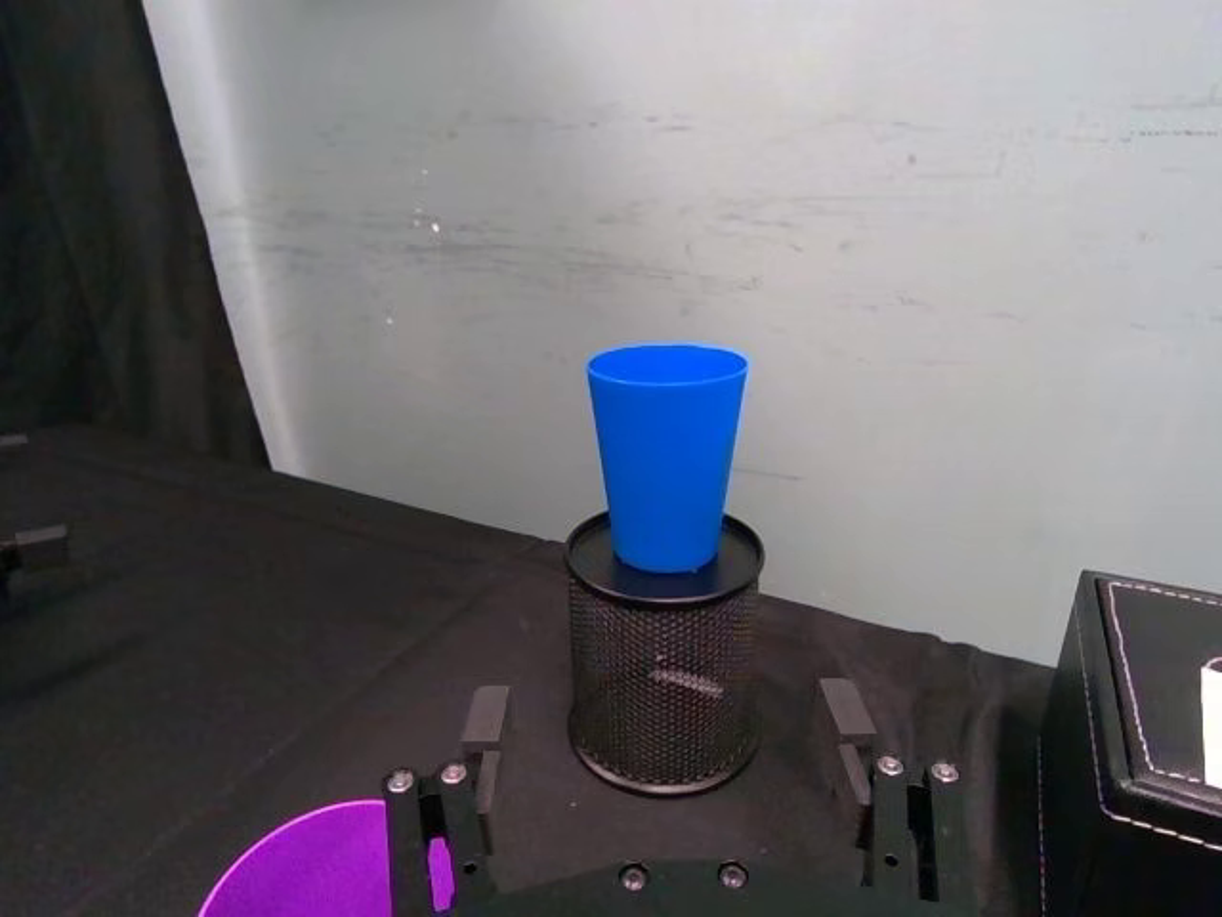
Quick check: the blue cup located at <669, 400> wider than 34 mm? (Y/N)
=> Y
